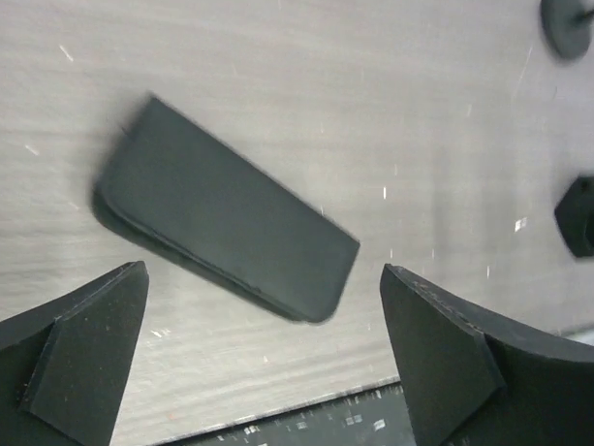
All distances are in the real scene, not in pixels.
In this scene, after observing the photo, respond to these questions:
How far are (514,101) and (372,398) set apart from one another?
41.5 centimetres

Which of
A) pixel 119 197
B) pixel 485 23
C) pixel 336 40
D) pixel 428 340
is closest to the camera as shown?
pixel 428 340

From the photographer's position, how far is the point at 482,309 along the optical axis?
3.99 inches

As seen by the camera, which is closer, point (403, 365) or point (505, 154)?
point (403, 365)

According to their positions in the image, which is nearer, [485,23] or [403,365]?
[403,365]

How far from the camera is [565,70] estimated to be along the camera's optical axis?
63.0 centimetres

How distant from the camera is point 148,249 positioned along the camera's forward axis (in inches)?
12.08

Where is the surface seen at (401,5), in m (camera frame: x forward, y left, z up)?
(0.458, -0.113, 0.236)

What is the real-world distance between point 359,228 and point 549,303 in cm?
34.5

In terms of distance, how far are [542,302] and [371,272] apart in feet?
0.993

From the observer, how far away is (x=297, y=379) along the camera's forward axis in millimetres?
371

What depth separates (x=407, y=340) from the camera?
125 mm

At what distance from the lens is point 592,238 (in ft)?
1.920

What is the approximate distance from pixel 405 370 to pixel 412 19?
44.2cm

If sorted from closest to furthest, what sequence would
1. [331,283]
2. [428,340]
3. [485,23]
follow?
[428,340] < [331,283] < [485,23]

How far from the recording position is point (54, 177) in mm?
275

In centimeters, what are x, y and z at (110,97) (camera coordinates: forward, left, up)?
(29.6, 13.6, 9.2)

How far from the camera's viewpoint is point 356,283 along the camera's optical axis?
410 mm

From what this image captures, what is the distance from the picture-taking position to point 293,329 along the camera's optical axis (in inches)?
14.61

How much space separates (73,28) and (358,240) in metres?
0.285

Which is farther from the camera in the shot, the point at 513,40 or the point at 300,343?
the point at 513,40

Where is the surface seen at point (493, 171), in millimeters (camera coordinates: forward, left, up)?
(531, -242, 64)

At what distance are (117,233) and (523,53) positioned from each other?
0.566 meters
